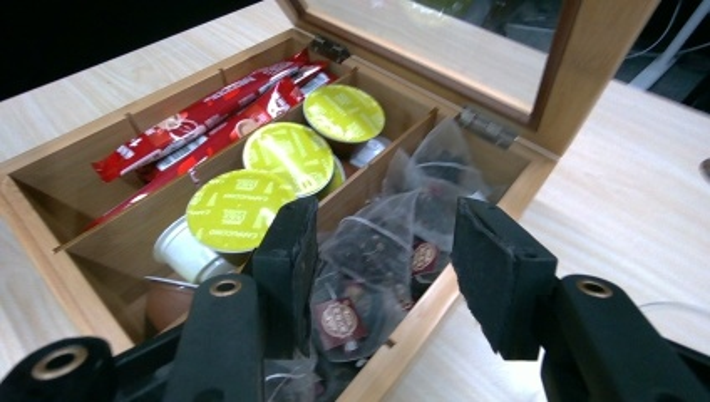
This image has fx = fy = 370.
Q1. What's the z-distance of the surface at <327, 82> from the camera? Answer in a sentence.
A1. From the look of it, the surface at <327, 82> is 26.4 centimetres from the camera.

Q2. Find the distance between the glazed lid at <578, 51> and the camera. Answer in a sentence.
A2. Measured from the camera, the glazed lid at <578, 51> is 12.5 centimetres away.

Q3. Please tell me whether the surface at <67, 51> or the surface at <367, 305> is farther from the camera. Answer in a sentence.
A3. Comparing the surface at <367, 305> and the surface at <67, 51>, the more distant object is the surface at <67, 51>.

